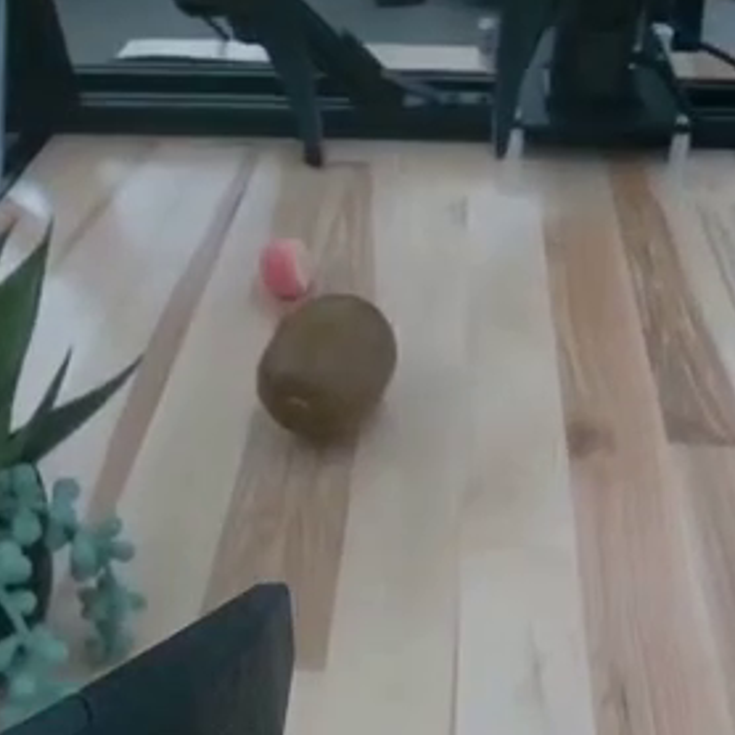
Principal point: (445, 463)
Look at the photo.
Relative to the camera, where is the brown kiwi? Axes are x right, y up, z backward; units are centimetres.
[-4.7, 4.2, -33.7]

